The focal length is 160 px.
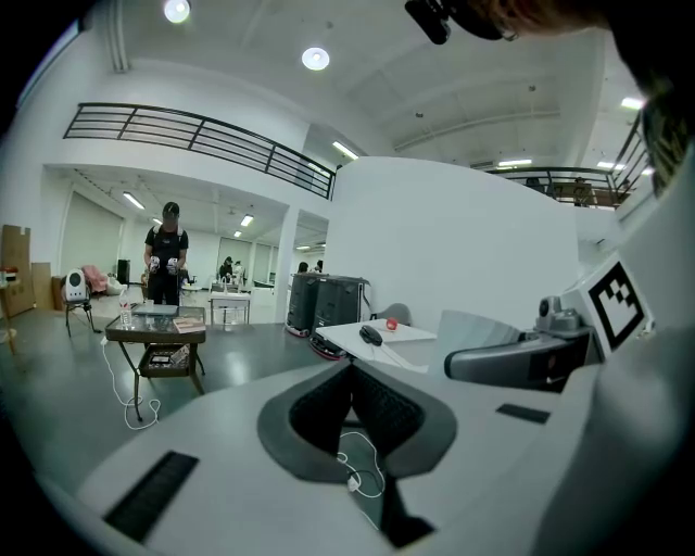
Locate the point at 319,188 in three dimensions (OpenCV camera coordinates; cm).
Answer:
(-65.8, -207.9, 346.0)

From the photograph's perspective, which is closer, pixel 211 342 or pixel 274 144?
pixel 211 342

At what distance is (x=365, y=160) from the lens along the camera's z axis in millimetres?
2880

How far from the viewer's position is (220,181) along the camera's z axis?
200.3 cm

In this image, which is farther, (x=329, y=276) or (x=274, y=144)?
(x=274, y=144)

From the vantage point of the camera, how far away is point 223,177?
2009 millimetres

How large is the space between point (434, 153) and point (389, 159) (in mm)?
4027

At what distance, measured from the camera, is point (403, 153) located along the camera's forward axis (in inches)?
199.22

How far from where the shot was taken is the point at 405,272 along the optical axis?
6.980ft

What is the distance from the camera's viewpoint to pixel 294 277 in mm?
2730

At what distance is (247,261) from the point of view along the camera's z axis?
5.909 m

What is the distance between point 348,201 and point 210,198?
118.83 inches

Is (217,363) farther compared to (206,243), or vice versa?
(206,243)

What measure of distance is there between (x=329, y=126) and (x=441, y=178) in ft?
11.313

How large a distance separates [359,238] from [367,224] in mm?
275

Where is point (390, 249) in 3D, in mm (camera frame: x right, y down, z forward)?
(612, -432, 2332)

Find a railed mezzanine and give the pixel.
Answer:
(206, 134)

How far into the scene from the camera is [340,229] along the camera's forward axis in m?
3.187
